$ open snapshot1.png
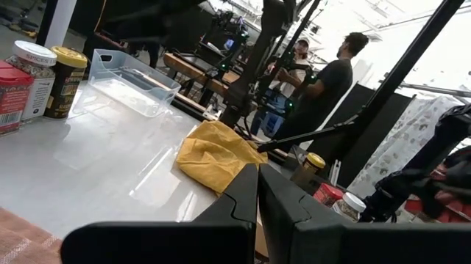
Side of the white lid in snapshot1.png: right.
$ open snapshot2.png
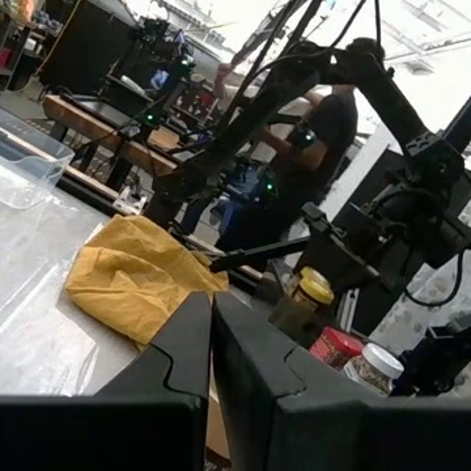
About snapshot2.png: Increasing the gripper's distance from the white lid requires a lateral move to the left.
